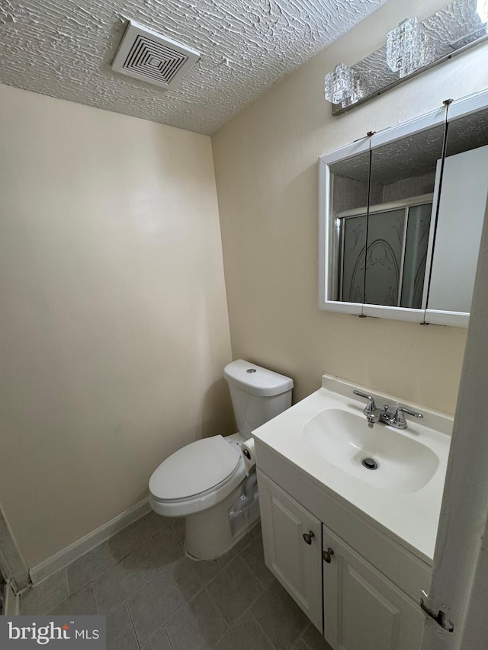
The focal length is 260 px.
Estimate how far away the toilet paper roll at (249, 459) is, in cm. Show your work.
Edges: (243, 442), (249, 473)
True size: about 13.1 cm
Apparent size = sqrt((249 - 243)^2 + (473 - 442)^2) = 32 px
Distance from the camera = focal length * true size / apparent size = 260 * 13.1 / 32 = 106.4 cm
